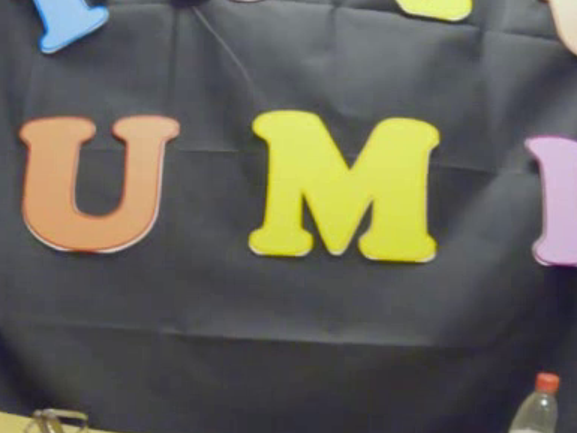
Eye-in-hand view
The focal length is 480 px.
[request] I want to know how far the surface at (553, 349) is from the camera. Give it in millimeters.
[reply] 901 mm.
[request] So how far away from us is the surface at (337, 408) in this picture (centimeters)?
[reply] 84.3 cm.
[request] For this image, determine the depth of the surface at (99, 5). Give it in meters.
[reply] 0.900 m.
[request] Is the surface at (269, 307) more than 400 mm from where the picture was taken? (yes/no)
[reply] Yes.
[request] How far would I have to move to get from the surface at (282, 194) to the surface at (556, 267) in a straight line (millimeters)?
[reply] 604 mm.
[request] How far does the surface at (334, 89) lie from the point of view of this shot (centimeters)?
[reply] 92.1 cm.
